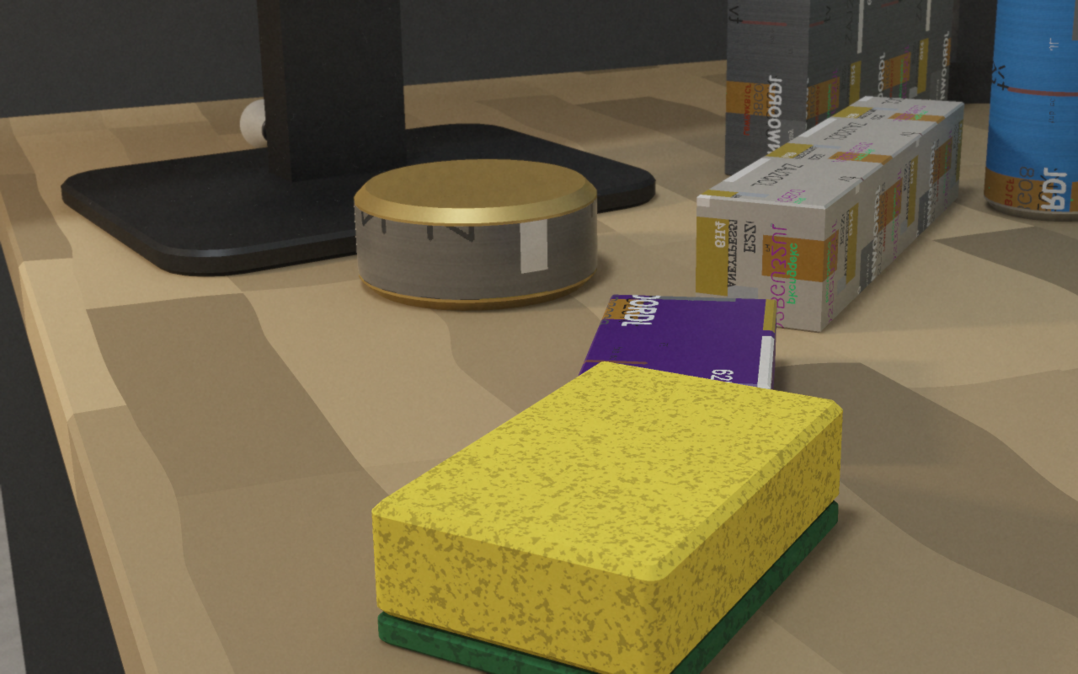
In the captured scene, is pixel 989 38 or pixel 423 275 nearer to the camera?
pixel 423 275

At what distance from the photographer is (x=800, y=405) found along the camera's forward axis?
13.91 inches

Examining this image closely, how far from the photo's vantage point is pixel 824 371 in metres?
0.464

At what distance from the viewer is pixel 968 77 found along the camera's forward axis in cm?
87.0

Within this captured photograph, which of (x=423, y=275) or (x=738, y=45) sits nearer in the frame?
(x=423, y=275)

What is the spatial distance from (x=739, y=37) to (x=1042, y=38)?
138 millimetres

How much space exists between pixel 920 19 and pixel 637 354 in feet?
1.403

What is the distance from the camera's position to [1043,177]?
0.618 m

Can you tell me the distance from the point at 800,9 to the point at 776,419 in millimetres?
367

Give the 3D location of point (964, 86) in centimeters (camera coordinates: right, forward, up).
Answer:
(23.5, 87.2, 13.8)

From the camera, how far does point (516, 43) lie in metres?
1.087

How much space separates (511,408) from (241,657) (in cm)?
14.5

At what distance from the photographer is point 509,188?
54.3 centimetres

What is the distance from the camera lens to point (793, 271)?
1.624 feet

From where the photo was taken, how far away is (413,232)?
51.9cm

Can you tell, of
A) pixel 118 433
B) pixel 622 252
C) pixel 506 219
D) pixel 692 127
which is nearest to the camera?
pixel 118 433

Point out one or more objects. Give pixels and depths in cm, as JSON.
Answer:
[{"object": "monitor", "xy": [310, 153], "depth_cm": 67.3}, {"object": "sponge", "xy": [609, 526], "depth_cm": 29.6}]

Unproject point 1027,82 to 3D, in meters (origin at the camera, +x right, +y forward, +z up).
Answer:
(0.189, 0.612, 0.099)
